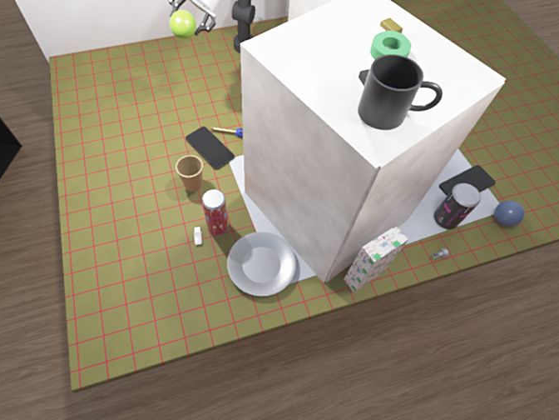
The distance from the camera to the spot at pixel (268,64) is 25.4 in.
The vector from the cup at (190,168) to the can at (215,212) has a length of 8.3 in.
The depth at the cup at (190,168) is 41.2 in.
In this photo, of the can at (215,212) and the phone at (469,177), the more distant one is the phone.
From the lens, the spot at pixel (273,283) is about 36.6 in away.
Going straight from the mug at (390,102) to the spot at pixel (269,268) covers 20.9 in.
